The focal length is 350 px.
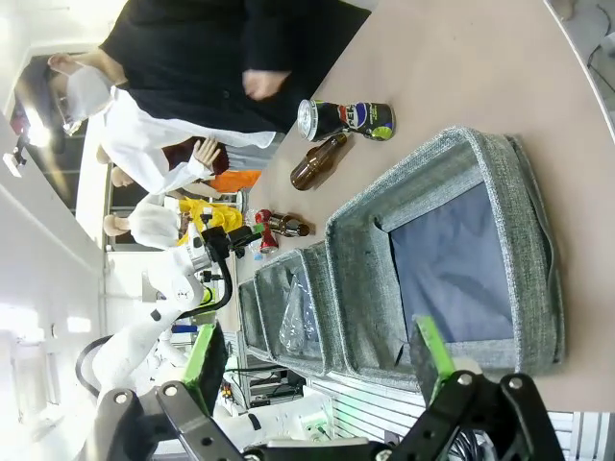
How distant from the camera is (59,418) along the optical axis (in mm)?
2416

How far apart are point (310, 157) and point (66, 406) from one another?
3.75m

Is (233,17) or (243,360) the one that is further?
(243,360)

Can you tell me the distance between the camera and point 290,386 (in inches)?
103.07

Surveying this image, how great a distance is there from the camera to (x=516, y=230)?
230mm

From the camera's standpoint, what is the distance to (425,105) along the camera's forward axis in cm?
41.0

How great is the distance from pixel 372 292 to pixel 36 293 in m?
3.35

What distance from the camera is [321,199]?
0.72 metres

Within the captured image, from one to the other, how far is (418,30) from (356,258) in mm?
340

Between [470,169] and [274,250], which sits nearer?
[470,169]

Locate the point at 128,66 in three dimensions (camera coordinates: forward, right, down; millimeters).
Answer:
(646, -406, -384)

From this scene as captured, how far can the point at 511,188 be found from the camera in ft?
0.78

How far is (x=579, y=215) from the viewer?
230 mm

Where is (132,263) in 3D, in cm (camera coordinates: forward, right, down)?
(533.8, -296.4, 44.8)

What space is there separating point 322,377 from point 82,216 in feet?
18.44

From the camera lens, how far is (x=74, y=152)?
502.9 cm
